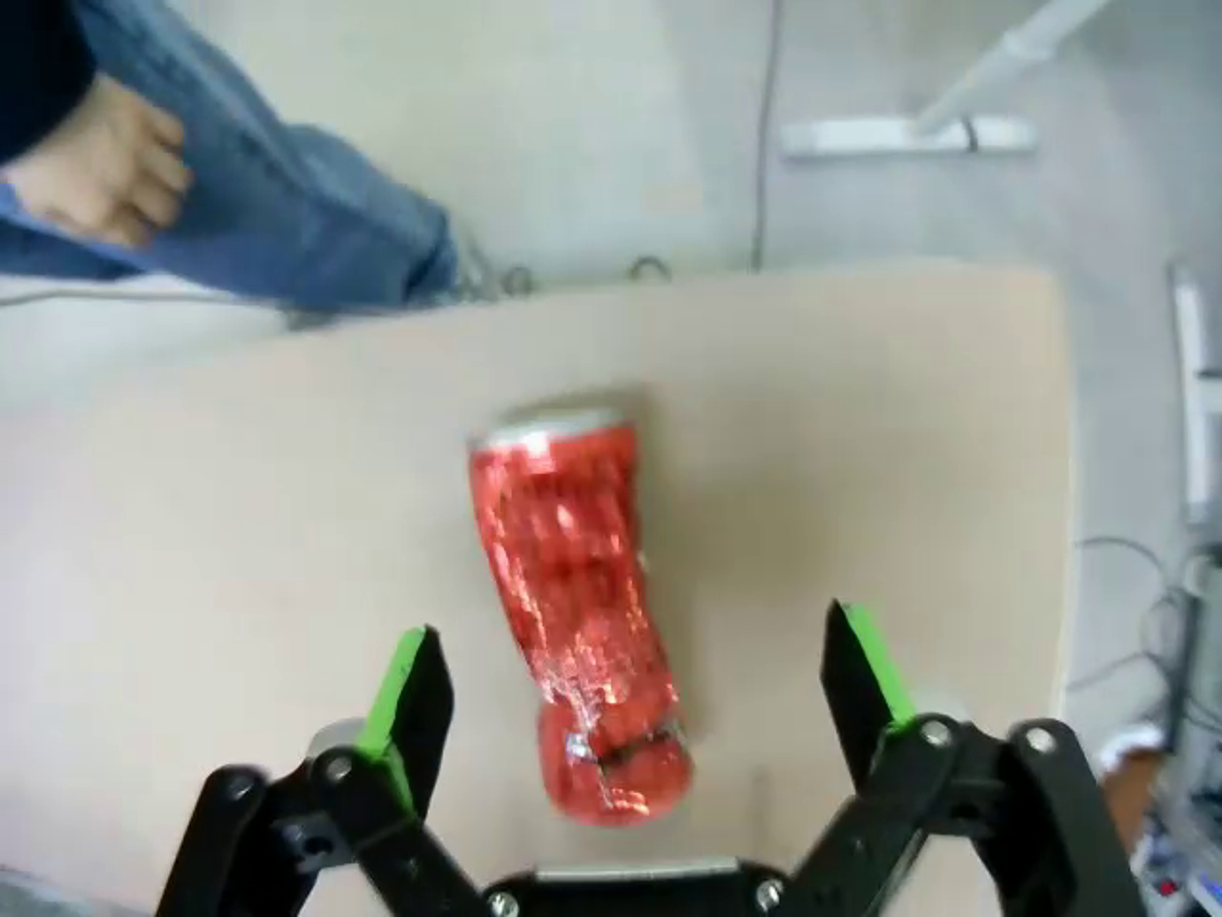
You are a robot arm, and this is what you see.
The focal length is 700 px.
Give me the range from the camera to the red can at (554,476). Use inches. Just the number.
7.2
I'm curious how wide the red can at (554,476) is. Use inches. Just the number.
1.5
